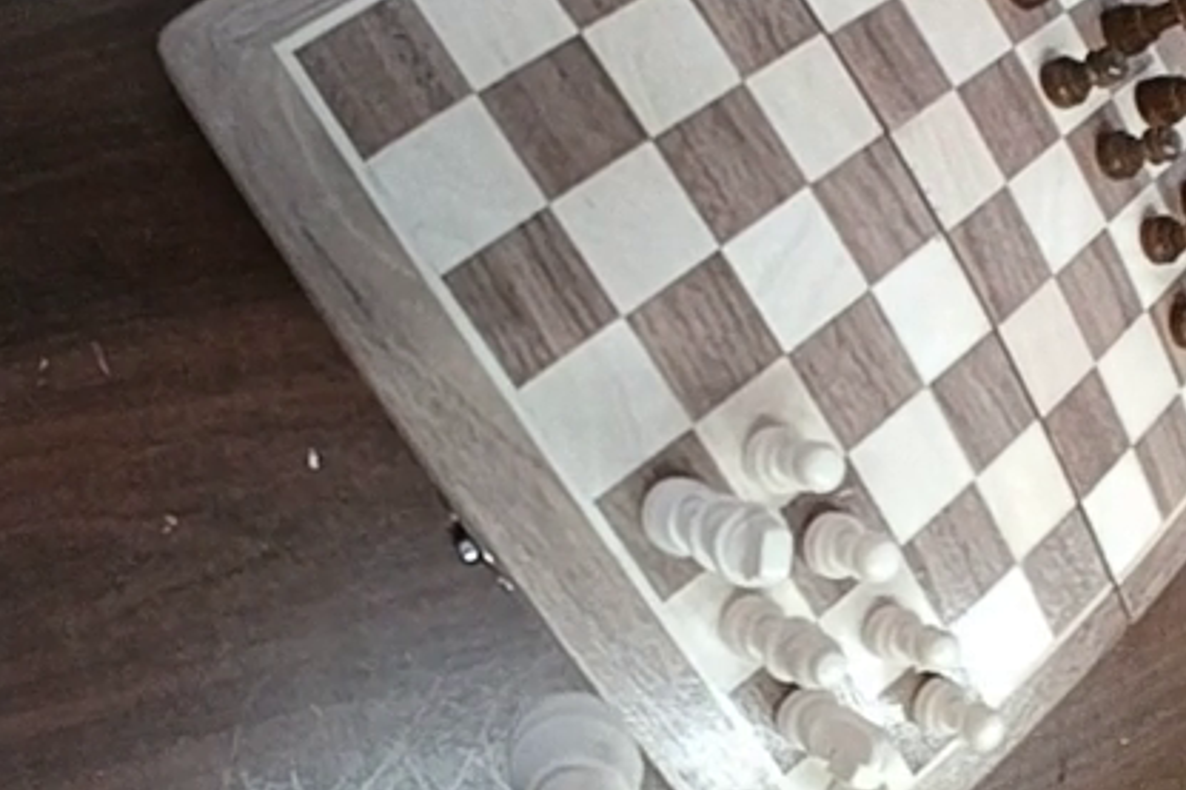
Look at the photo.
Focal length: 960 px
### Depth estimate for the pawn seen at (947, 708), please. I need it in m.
0.235 meters

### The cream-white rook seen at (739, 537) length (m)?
0.037 meters

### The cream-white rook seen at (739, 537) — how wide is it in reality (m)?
0.016 meters

